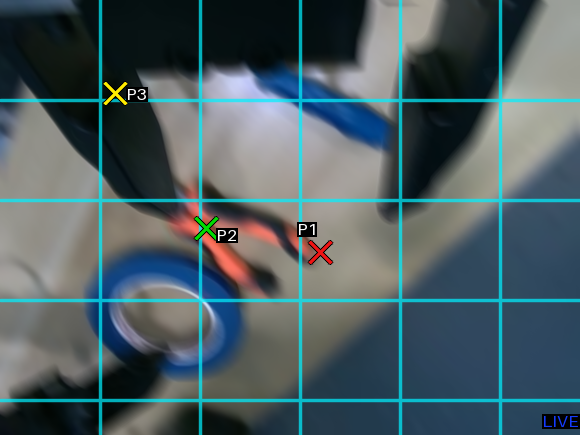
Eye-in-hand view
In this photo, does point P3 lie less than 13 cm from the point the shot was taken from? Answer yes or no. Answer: Yes.
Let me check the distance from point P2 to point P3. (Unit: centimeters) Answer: 17.3 cm.
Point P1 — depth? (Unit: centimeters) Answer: 27.7 cm.
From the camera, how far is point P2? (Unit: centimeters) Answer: 25.5 cm.
